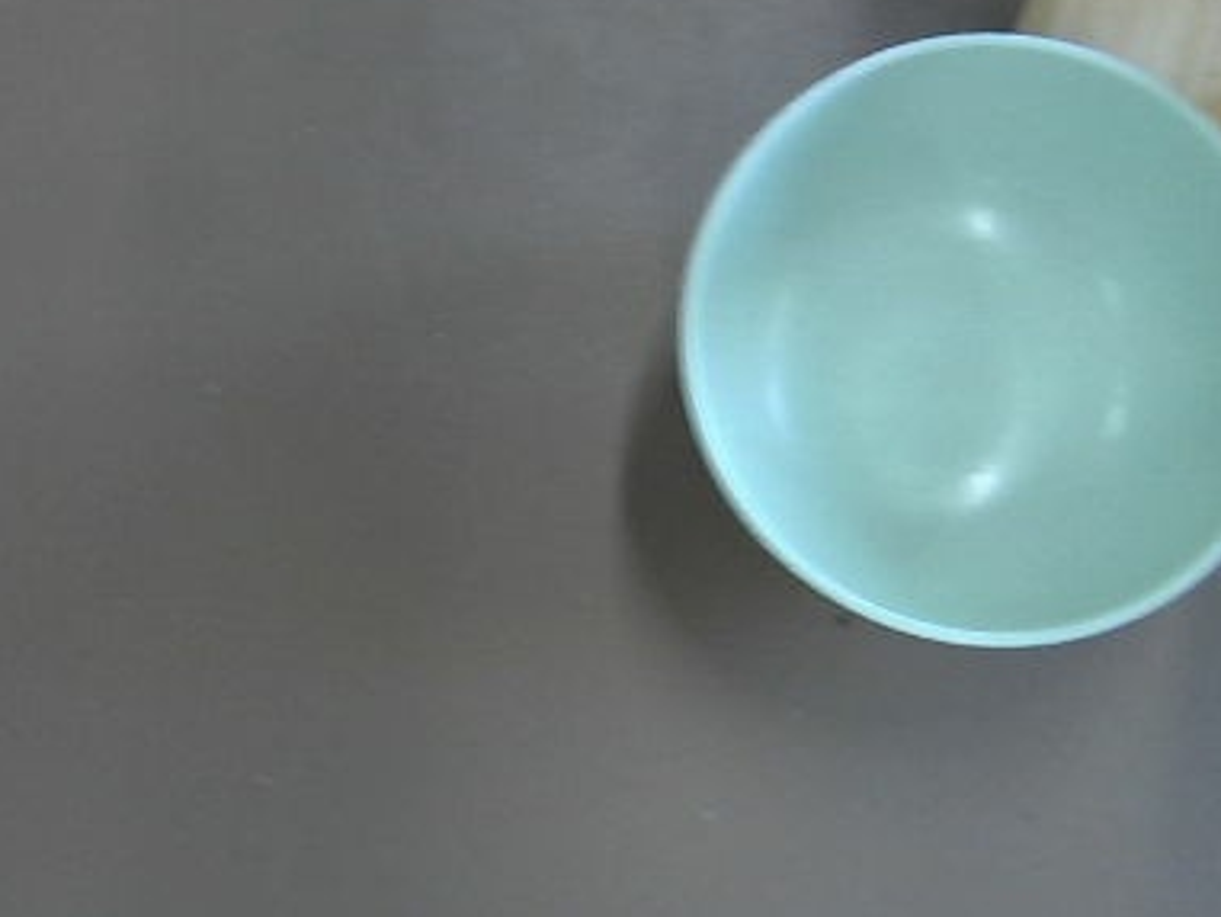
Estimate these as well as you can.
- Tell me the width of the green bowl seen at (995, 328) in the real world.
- approx. 13.3 centimeters
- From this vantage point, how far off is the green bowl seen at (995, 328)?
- approx. 36.5 centimeters
